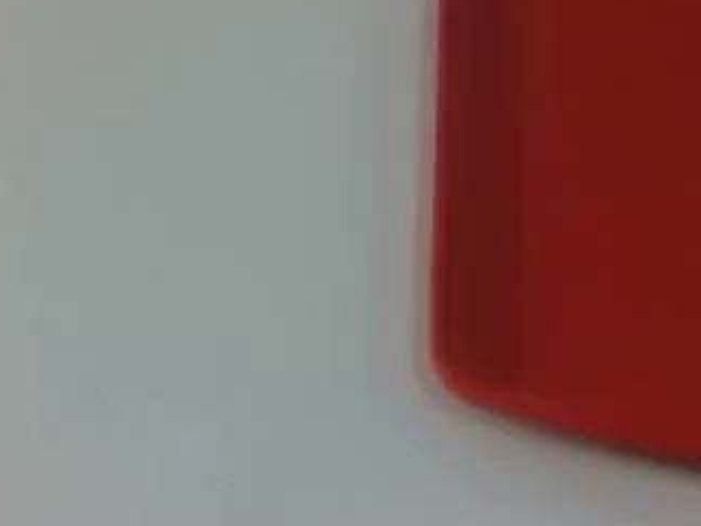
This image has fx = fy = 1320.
What's the distance to point (384, 520) from the camera position?
(A) 91.6 cm (B) 44.8 cm (C) 21.9 cm
Answer: (B)
In this photo, does point (163, 193) lie less than 40 cm from the point the shot was taken from?
(A) No (B) Yes
Answer: (A)
Looking at this photo, is point (479, 135) or point (221, 349) farther from where the picture was taken?
(A) point (479, 135) (B) point (221, 349)
Answer: (A)
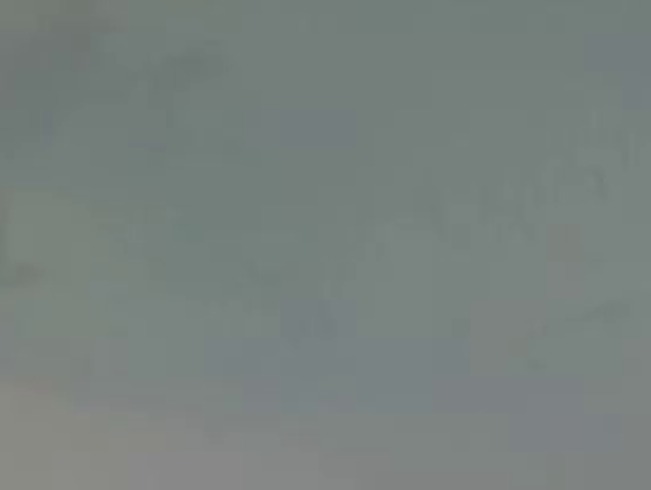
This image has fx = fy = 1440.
What's the distance to point (91, 443) from the camera position?
(A) 87.1 cm (B) 45.7 cm
Answer: (B)
In this photo, does point (523, 472) lie less than 80 cm from the point the shot was taken from?
(A) Yes (B) No
Answer: (A)
Looking at this photo, is point (8, 48) or point (119, 407) farther from where the picture was taken?
(A) point (8, 48) (B) point (119, 407)
Answer: (A)
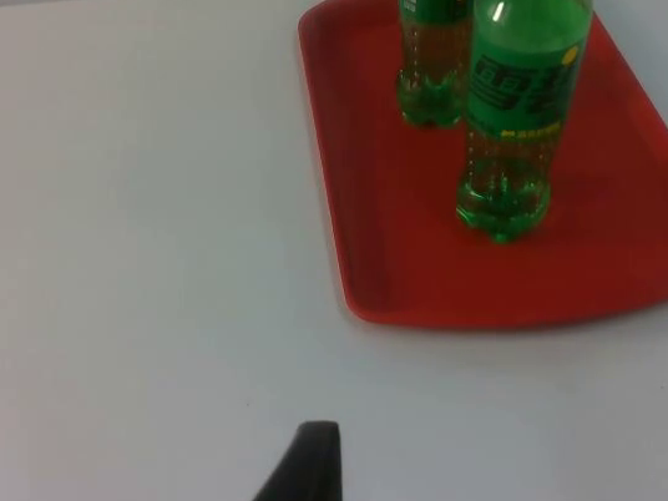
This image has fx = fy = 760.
What's the distance to point (107, 448) from the camera position?
(A) 75.3 cm (B) 24.4 cm (C) 42.9 cm
Answer: (C)
In this photo, does point (400, 190) lie less than 20 cm from the point the shot was taken from?
(A) No (B) Yes
Answer: (A)
Looking at this photo, is point (146, 383) or point (92, 186) farther from where the picture was taken?
(A) point (92, 186) (B) point (146, 383)
Answer: (A)
